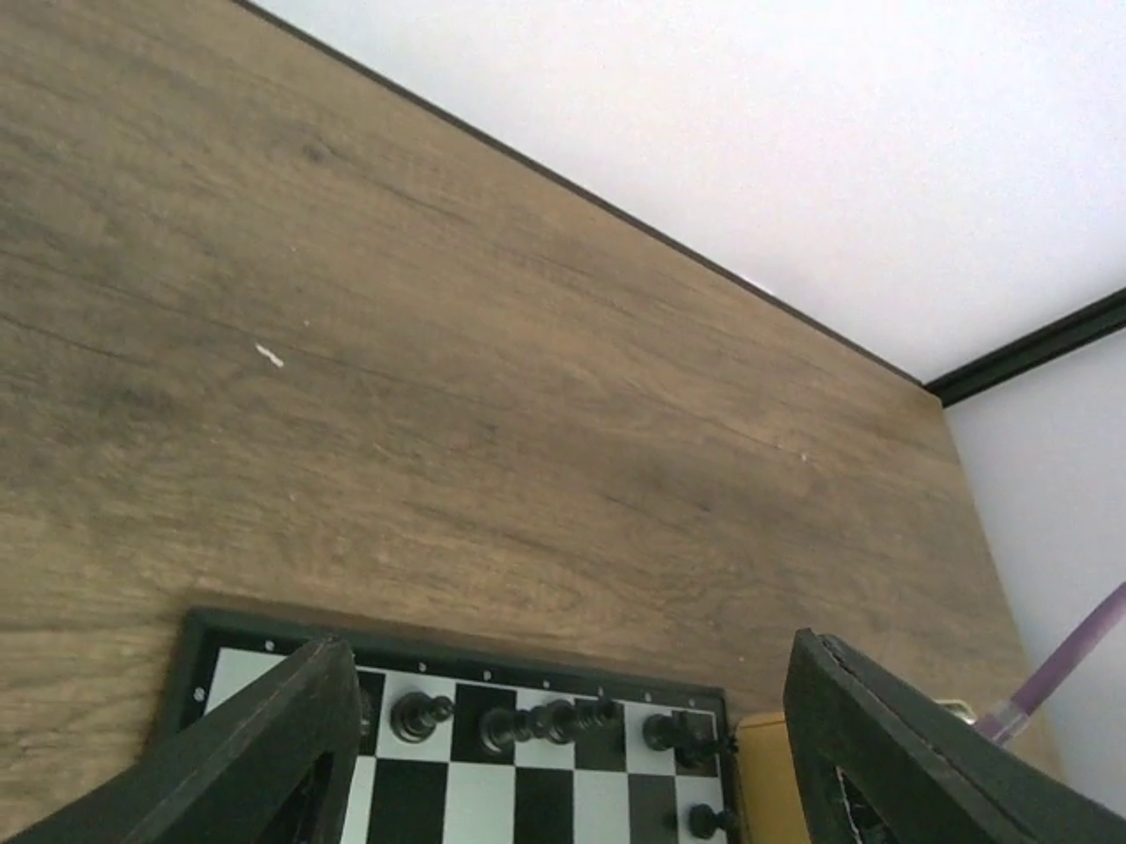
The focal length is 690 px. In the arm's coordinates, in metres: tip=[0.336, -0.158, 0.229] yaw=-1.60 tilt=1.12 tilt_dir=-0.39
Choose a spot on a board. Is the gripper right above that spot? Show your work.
Board: at (600, 790)
Where the gripper would land: (211, 790)
Error right in the image: about 0.163 m
Error up in the image: about 0.007 m
Image right, in the arm's axes = (cos(yaw), sin(yaw)) = (cos(-1.60), sin(-1.60)) = (-0.029, -1.000)
Image up, in the arm's axes = (-sin(yaw), cos(yaw)) = (1.000, -0.029)
Move = error right * image right + error up * image up = 0.163 * (-0.029, -1.000) + 0.007 * (1.000, -0.029) = (0.002, -0.163) m
Goal = tip + move = (0.336, -0.158) + (0.002, -0.163) = (0.338, -0.321) m
Distance to move = sqrt(0.002^2 + (-0.163)^2) = 0.163 m
Lined up (within 0.02 m)? 0.163 >= 0.02, so no
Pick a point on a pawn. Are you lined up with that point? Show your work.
Pawn: at (416, 713)
Where the gripper would land: (211, 790)
Error right in the image: about 0.063 m
Error up in the image: about 0.029 m
Image right, in the arm's axes = (cos(yaw), sin(yaw)) = (cos(-1.60), sin(-1.60)) = (-0.029, -1.000)
Image up, in the arm's axes = (-sin(yaw), cos(yaw)) = (1.000, -0.029)
Move = error right * image right + error up * image up = 0.063 * (-0.029, -1.000) + 0.029 * (1.000, -0.029) = (0.027, -0.064) m
Goal = tip + move = (0.336, -0.158) + (0.027, -0.064) = (0.363, -0.222) m
Distance to move = sqrt(0.027^2 + (-0.064)^2) = 0.069 m
Lined up (within 0.02 m)? 0.069 >= 0.02, so no
